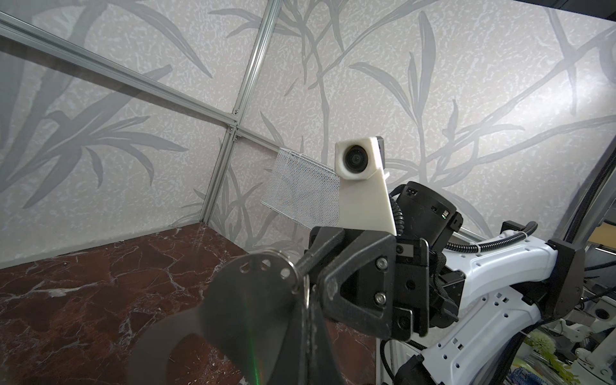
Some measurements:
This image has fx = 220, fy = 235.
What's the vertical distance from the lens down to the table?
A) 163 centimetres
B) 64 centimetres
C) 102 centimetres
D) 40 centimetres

D)

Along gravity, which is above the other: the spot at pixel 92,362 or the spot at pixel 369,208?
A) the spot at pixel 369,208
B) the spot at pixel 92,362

A)

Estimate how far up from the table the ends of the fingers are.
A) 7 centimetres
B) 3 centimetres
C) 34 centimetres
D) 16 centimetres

C)

